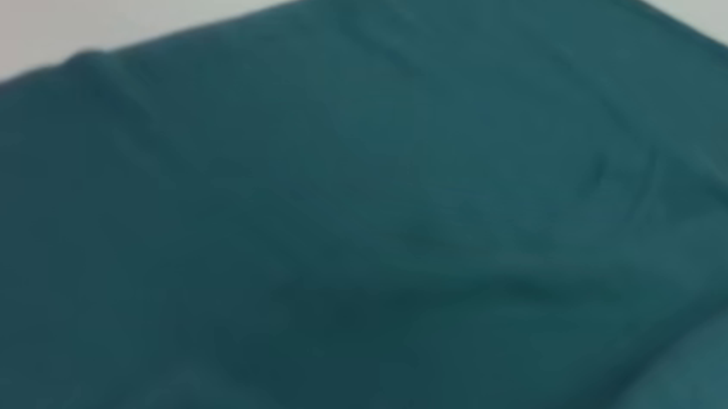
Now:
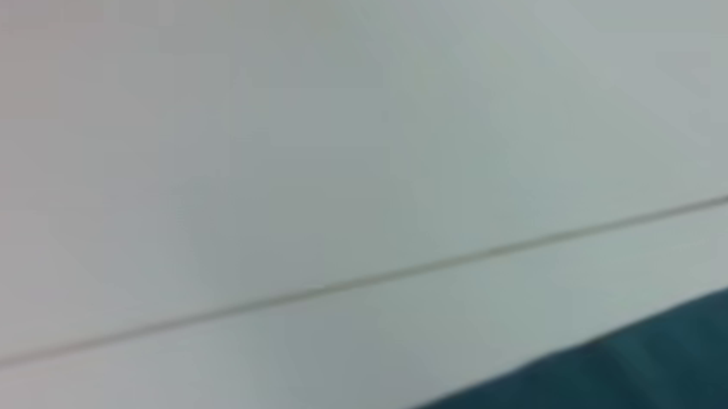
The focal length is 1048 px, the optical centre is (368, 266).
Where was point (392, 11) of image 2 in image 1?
[176, 16]
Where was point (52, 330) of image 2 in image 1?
out of view
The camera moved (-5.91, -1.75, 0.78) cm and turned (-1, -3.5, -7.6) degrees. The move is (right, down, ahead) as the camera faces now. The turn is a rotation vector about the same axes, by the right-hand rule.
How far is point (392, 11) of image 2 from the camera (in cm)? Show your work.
Same point in image 1: (176, 16)
Lens distortion: small
Without the rotation = (176, 16) rotated by (1, 3.5, 7.6) degrees = (276, -20)
Disparity in x = 276 - 392 = -116 px
Pixels from centre = 276 - 368 = -92 px
Depth = (focal length * move right - pixels from centre * move ahead) / disparity = (1048 * (-5.91) - (-92) * 0.78) / (-116) = (-6193.68 - (-71.76)) / (-116) = -6121.92 / (-116) = 52.8 cm
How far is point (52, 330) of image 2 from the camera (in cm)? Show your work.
Same point in image 1: out of view, so can't triangulate
Estimated depth ≈ 34.0 cm
